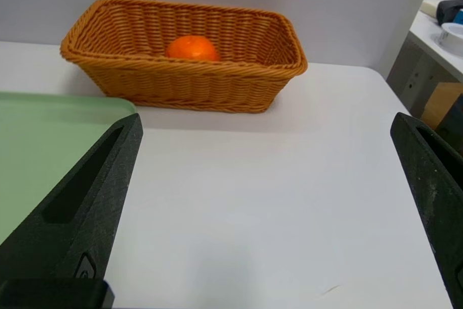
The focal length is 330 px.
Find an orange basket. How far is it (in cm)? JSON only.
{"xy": [119, 38], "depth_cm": 51.2}
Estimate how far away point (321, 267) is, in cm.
29.4
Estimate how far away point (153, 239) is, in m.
0.298
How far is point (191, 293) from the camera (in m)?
0.266
